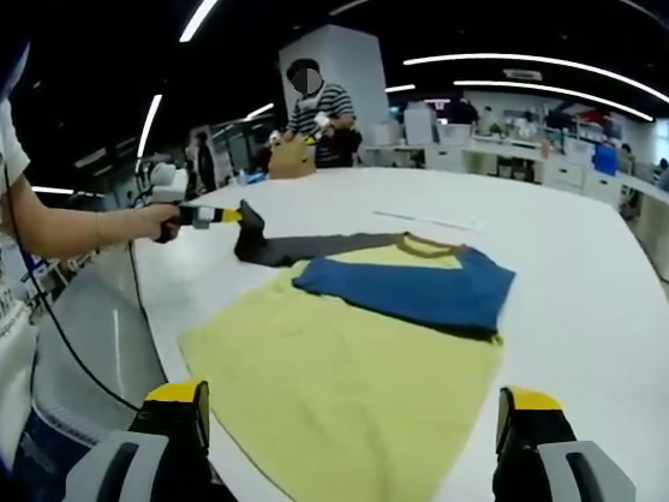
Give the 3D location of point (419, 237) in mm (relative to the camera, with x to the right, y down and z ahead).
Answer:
(160, -27, 463)

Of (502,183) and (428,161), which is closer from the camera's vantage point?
(502,183)

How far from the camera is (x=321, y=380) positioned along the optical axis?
0.229 metres

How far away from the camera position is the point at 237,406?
212mm

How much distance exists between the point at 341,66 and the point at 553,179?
2.714 m

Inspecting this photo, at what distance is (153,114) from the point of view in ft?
10.552

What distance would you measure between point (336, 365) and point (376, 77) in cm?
395.8

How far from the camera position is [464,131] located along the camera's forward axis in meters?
2.055

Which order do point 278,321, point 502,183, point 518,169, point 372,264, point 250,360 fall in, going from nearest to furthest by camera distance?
1. point 250,360
2. point 278,321
3. point 372,264
4. point 502,183
5. point 518,169

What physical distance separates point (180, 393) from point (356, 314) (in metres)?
0.248

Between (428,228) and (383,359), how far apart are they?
1.125 ft

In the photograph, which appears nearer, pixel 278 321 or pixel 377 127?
pixel 278 321

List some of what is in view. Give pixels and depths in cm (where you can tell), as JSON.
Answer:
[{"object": "garment", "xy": [346, 369], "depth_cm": 23.6}, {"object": "white bench", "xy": [575, 261]}]

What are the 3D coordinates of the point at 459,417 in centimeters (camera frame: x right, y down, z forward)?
(10.3, 13.8, 16.1)

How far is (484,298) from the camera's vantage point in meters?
0.277

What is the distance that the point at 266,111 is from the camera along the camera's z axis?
417.3 centimetres

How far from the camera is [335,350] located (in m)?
0.262

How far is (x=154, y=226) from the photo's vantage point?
1.170ft
